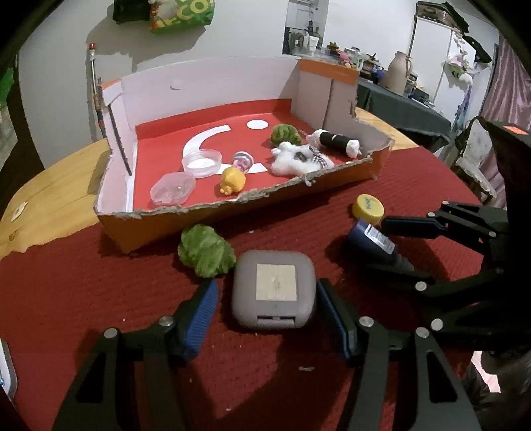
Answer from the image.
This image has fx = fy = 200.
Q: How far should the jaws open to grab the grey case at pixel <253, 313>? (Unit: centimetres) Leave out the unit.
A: 4.6
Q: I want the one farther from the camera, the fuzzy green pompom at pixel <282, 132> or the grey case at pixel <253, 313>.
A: fuzzy green pompom
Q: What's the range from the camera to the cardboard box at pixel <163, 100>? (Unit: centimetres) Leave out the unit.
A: 21.7
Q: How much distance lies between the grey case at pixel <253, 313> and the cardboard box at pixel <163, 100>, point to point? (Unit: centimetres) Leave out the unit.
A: 28.8
